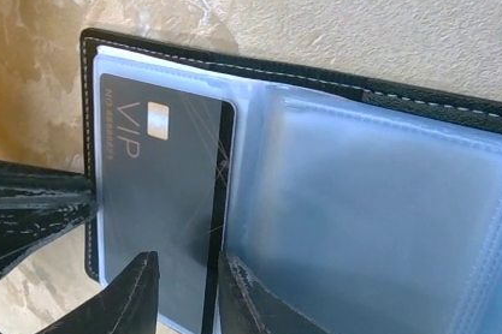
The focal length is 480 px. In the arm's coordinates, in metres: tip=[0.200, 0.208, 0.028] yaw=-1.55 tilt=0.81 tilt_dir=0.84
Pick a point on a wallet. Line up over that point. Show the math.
Wallet: pixel (395, 209)
Where the gripper would land: (205, 250)
Error right in the image: about 0.057 m
Error up in the image: about 0.028 m
Image right, in the arm's axes = (cos(yaw), sin(yaw)) = (cos(-1.55), sin(-1.55)) = (0.021, -1.000)
Image up, in the arm's axes = (-sin(yaw), cos(yaw)) = (1.000, 0.021)
Move = error right * image right + error up * image up = 0.057 * (0.021, -1.000) + 0.028 * (1.000, 0.021) = (0.029, -0.056) m
Target = tip + move = (0.200, 0.208) + (0.029, -0.056) = (0.229, 0.152) m
Distance to move = sqrt(0.029^2 + (-0.056)^2) = 0.063 m
Lined up to begin with (within 0.02 m)? 0.063 >= 0.02, so no
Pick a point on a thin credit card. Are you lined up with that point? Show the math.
Thin credit card: pixel (163, 144)
Where the gripper would land: (205, 250)
Error right in the image: about -0.015 m
Error up in the image: about 0.034 m
Image right, in the arm's axes = (cos(yaw), sin(yaw)) = (cos(-1.55), sin(-1.55)) = (0.021, -1.000)
Image up, in the arm's axes = (-sin(yaw), cos(yaw)) = (1.000, 0.021)
Move = error right * image right + error up * image up = -0.015 * (0.021, -1.000) + 0.034 * (1.000, 0.021) = (0.034, 0.016) m
Target = tip + move = (0.200, 0.208) + (0.034, 0.016) = (0.234, 0.224) m
Distance to move = sqrt(0.034^2 + 0.016^2) = 0.038 m
Lined up (within 0.02 m)? 0.038 >= 0.02, so no
